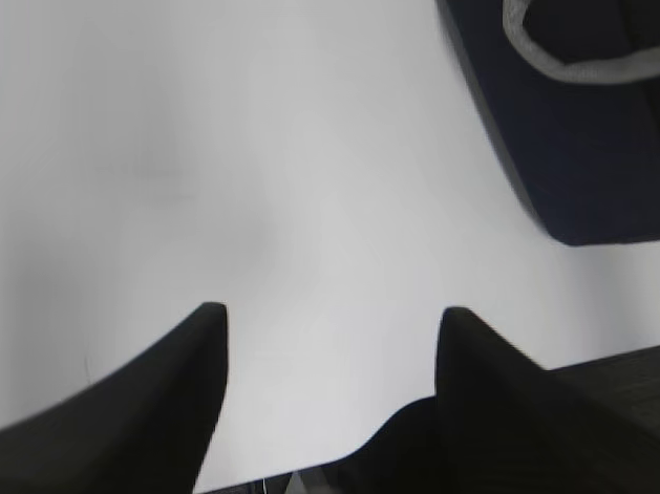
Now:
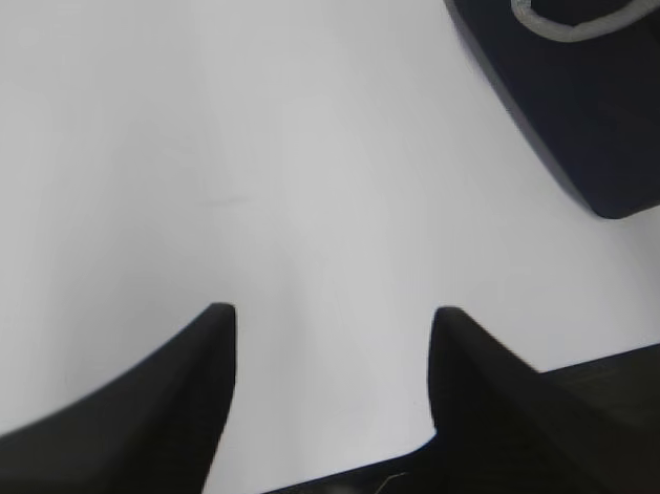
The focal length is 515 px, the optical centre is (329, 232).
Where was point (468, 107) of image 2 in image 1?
[437, 112]
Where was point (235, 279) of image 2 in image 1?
[180, 303]
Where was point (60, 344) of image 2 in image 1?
out of view
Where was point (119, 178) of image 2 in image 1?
[46, 183]
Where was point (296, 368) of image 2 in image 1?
[241, 396]
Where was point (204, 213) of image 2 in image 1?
[146, 227]
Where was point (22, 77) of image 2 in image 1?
out of view
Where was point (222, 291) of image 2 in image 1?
[166, 315]
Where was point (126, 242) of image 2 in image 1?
[58, 260]
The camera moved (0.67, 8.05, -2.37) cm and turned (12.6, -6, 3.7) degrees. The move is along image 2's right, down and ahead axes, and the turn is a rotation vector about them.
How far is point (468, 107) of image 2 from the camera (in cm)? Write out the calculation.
Match in image 1: (437, 112)
Lens distortion: small
With the camera's turn undone = (437, 112) rotated by (-12.6, 6, -3.7) degrees = (487, 217)
Shift in y = 217 - 107 = 110 px
Pixels from centre = 217 - 232 = -15 px
Depth = (focal length × move down - pixels from centre × move ahead) / shift = (515 × 8.05 - (-15) × (-2.37)) / 110 = (4145.75 - 35.55) / 110 = 4110.2 / 110 = 37.4 cm
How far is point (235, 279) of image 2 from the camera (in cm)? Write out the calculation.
Match in image 1: (180, 303)
Lens distortion: small
With the camera's turn undone = (180, 303) rotated by (-12.6, 6, -3.7) degrees = (239, 429)
Shift in y = 429 - 279 = 150 px
Pixels from centre = 429 - 232 = 197 px
Depth = (focal length × move down - pixels from centre × move ahead) / shift = (515 × 8.05 - 197 × (-2.37)) / 150 = (4145.75 - (-466.89)) / 150 = 4612.64 / 150 = 30.8 cm
